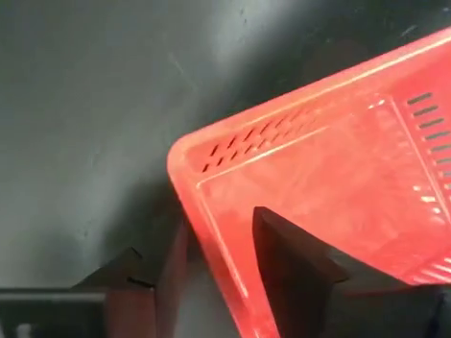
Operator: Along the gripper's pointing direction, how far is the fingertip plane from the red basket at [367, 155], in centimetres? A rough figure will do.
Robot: 6
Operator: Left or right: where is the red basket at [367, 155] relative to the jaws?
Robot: right
